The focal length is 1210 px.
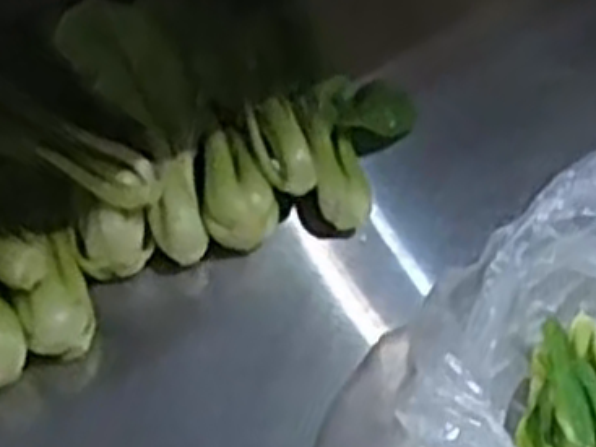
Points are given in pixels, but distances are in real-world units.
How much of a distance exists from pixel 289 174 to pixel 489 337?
0.156m

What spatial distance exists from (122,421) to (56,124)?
0.162 m

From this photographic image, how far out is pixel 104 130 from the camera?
2.218 ft

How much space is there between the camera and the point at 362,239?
68.8cm

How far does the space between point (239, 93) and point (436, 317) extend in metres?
0.191

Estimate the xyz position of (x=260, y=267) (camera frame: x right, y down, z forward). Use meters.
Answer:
(-0.021, 0.025, 0.694)

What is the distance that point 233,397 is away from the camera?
64.1 cm

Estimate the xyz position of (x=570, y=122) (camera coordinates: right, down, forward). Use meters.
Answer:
(0.193, -0.072, 0.847)

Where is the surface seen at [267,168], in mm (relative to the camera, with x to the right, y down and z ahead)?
(-17, -31, 687)

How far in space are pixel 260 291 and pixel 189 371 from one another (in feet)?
0.199

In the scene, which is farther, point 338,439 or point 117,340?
point 117,340

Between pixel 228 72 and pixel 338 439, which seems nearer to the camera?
pixel 338 439

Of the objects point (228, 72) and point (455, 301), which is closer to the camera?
point (455, 301)

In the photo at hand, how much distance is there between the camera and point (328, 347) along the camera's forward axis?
2.103ft

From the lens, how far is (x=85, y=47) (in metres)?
0.655

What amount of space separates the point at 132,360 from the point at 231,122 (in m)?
0.144

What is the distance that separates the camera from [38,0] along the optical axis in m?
0.719

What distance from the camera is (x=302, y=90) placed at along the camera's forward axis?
0.730 m

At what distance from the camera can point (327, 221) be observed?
693mm

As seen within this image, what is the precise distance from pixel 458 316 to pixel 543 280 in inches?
2.55

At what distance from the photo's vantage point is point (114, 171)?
25.94 inches
